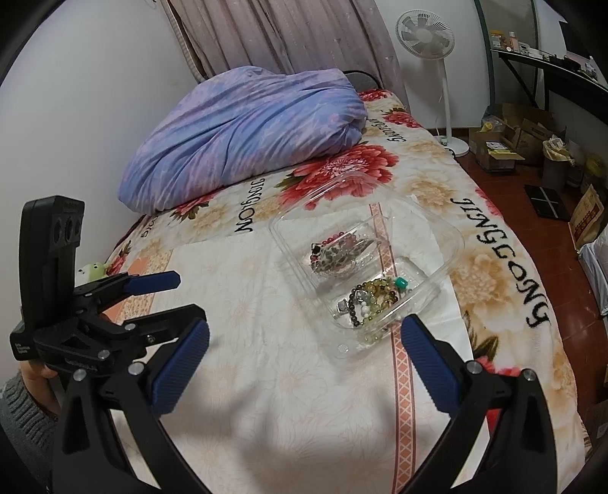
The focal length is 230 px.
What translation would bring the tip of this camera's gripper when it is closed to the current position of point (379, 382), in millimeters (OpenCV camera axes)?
(71, 87, 63)

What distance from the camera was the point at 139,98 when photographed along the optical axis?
78.6 cm

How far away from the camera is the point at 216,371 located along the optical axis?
10.40 inches

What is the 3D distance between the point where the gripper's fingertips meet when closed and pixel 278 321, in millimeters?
172

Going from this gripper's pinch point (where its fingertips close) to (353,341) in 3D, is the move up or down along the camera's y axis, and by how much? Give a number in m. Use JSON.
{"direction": "down", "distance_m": 0.058}

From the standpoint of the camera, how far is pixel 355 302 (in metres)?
0.268

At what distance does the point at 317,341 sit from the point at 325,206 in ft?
0.843

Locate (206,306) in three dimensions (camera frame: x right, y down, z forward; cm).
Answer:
(-16.4, 8.8, 35.7)

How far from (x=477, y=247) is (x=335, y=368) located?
0.254 metres

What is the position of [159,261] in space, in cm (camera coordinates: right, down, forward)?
(-35.9, 1.9, 49.4)

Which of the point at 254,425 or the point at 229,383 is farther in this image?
the point at 229,383

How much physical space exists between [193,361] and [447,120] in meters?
1.679

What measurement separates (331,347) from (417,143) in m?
0.592

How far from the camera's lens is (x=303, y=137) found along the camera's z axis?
536 millimetres

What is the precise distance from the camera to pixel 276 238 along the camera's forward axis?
39.3 centimetres

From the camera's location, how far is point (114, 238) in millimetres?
748

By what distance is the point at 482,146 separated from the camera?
92.9cm

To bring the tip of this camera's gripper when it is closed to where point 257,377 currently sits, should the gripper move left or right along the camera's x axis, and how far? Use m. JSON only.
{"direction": "left", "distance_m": 0.056}

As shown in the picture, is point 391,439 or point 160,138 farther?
point 160,138

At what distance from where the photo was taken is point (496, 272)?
227 millimetres

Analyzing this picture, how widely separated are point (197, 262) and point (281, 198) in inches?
8.70

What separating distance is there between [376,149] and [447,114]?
42.83 inches

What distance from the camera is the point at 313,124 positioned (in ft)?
1.716

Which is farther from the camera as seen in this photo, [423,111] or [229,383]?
[423,111]

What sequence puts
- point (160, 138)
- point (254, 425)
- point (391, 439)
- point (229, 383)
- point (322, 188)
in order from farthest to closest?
point (160, 138) → point (322, 188) → point (229, 383) → point (254, 425) → point (391, 439)

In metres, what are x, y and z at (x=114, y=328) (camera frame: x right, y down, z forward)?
(-0.103, 0.041, 0.090)

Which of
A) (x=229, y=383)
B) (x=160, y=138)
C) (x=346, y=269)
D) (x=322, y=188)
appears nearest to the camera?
(x=229, y=383)
